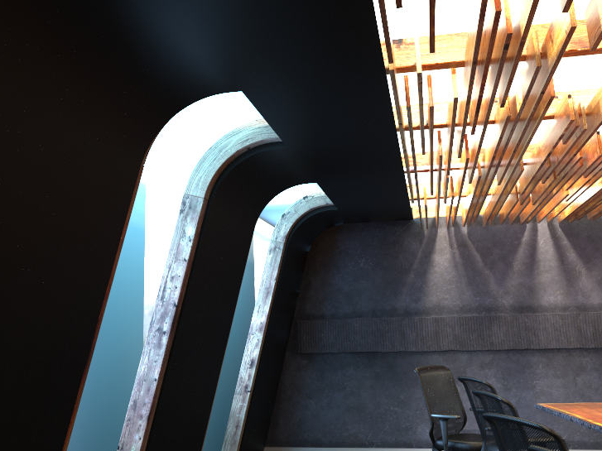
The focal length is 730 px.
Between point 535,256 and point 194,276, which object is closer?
point 194,276

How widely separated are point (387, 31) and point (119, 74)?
1378 millimetres

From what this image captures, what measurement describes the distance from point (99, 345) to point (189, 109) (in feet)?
7.31

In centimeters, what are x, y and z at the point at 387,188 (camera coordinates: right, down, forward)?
(91, -40, 772)

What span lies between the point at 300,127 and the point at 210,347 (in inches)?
98.0

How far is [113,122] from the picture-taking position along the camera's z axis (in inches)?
153

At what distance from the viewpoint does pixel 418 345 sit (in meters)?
10.2

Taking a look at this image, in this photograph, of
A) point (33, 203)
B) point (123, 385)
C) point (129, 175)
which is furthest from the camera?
point (123, 385)

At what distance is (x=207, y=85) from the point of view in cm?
420

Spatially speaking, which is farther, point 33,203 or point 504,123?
point 504,123

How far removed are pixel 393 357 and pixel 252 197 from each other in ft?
14.1

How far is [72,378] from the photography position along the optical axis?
416cm

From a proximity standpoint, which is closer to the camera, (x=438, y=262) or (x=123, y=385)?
(x=123, y=385)

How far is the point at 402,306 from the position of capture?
33.7ft

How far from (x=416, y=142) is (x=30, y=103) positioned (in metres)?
5.45

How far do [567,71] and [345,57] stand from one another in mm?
2743

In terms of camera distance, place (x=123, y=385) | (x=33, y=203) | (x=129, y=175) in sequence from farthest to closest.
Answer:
(x=123, y=385) → (x=129, y=175) → (x=33, y=203)

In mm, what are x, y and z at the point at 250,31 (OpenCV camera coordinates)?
(-245, -945, 3467)

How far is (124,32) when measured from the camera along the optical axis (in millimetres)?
3312

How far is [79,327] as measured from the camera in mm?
4099

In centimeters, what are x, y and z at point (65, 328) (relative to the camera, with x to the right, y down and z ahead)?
(-127, 55, 395)

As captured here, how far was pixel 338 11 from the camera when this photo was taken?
10.8ft

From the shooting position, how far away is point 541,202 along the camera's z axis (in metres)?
8.23
